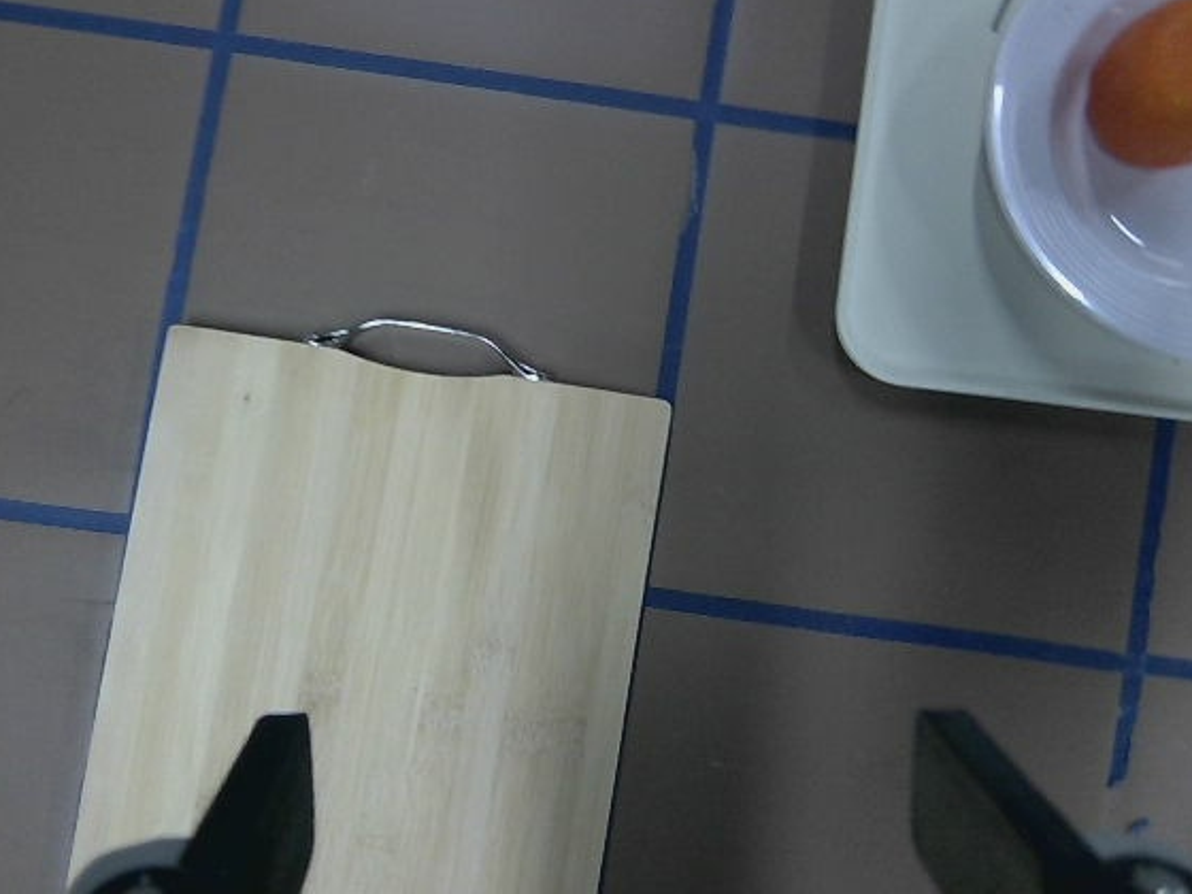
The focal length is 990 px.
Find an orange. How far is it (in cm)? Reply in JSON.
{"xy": [1146, 75], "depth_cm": 43.8}
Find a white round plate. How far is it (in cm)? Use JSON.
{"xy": [1107, 228], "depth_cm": 47.8}
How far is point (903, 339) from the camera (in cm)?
47.5
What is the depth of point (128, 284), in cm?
48.3
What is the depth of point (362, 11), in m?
0.49
